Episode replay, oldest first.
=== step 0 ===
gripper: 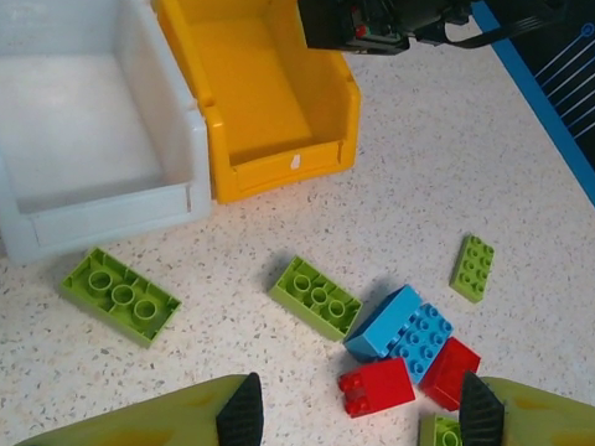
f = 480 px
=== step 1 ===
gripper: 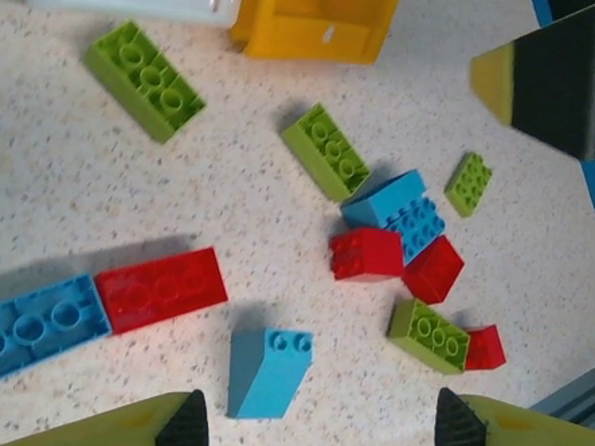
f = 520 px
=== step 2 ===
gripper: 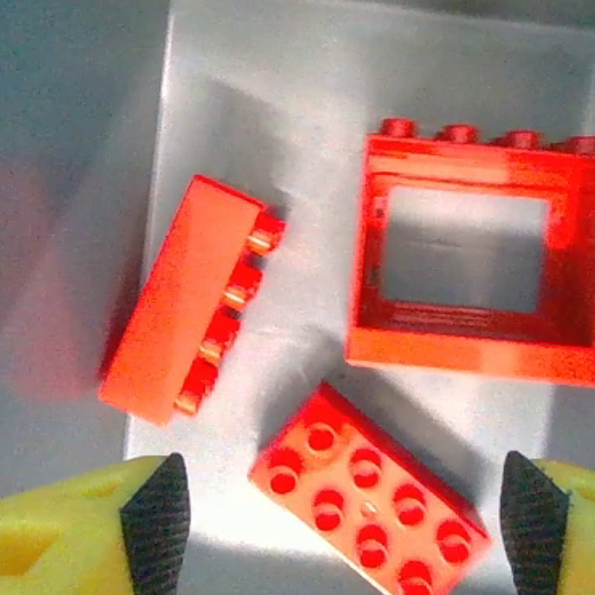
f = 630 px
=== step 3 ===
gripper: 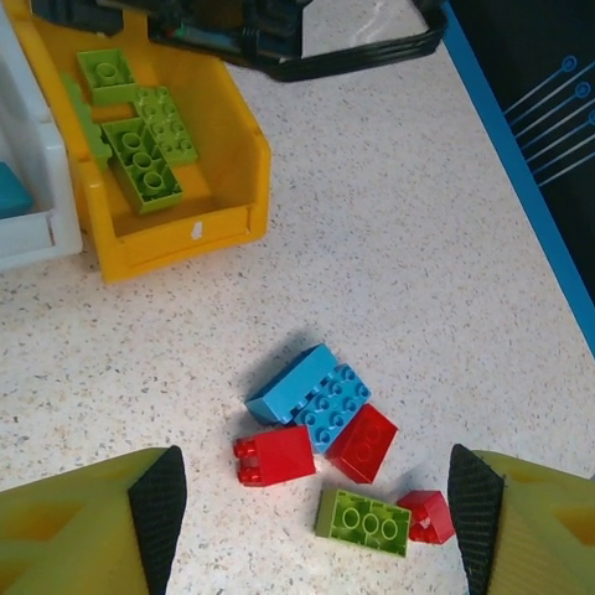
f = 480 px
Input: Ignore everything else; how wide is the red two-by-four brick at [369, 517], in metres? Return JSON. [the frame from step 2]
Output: {"value_m": 0.031}
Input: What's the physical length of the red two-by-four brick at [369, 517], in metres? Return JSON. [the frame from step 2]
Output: {"value_m": 0.065}
